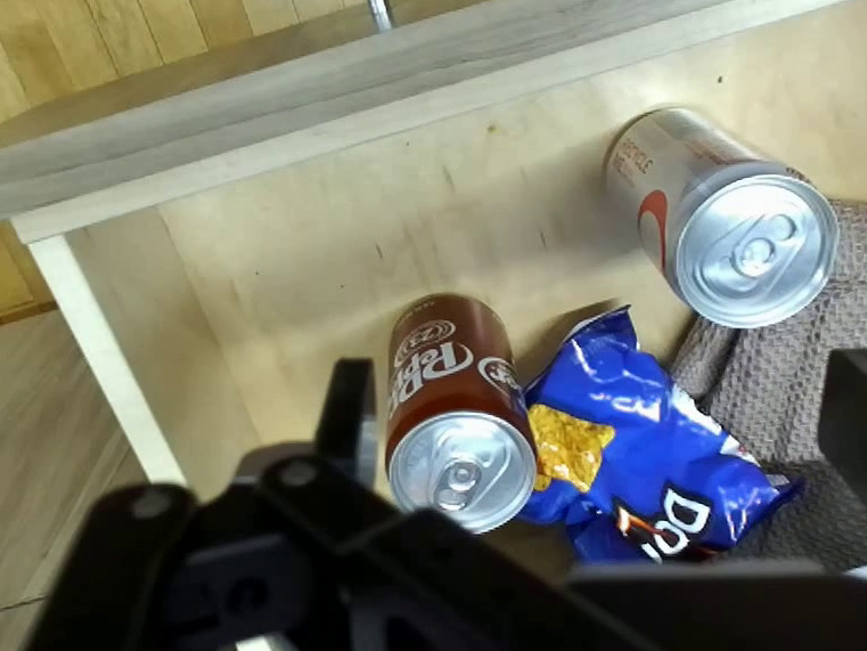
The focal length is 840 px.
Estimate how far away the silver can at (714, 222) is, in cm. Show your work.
Real span ~ 5.3 cm
Endpoints: (674, 293), (755, 152)
Span in pixels = sqrt((755 - 674)**2 + (293 - 152)**2) = 163 px
Distance from the camera = focal length * real span / span in pixels = 840 * 5.3 / 163 = 27.3 cm
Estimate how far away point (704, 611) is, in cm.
9.2
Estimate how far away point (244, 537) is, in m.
0.113
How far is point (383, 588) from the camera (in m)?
0.090
